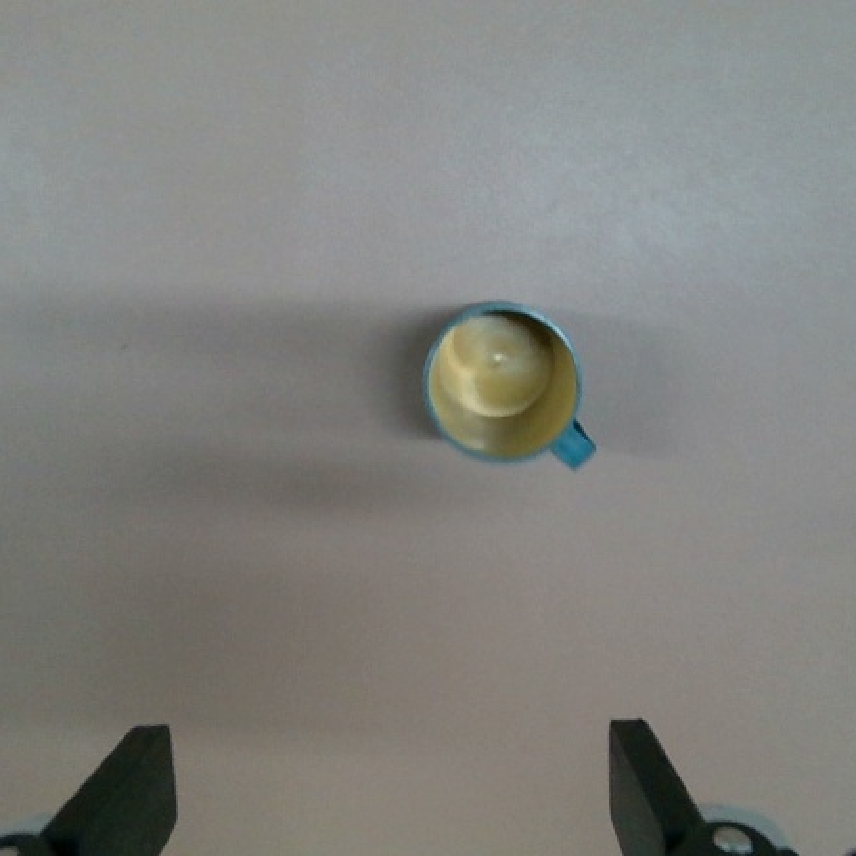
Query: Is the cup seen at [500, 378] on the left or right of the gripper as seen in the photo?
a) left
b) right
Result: b)
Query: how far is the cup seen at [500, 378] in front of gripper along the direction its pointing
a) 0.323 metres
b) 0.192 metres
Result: a)
